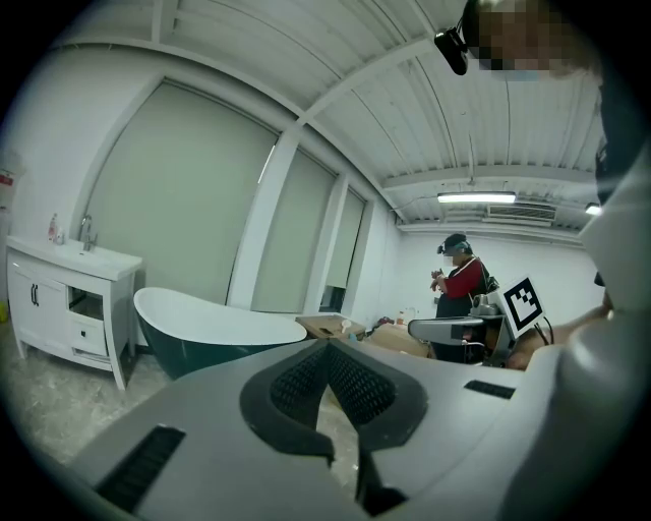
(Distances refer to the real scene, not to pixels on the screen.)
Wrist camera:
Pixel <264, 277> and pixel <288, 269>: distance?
Around 312 millimeters, point to point.
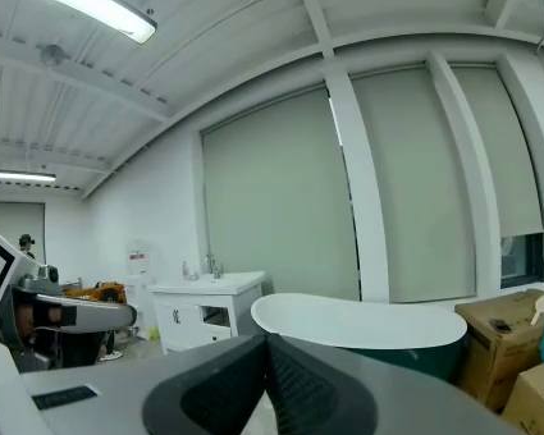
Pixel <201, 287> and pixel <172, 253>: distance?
Around 1096 millimeters, point to point.
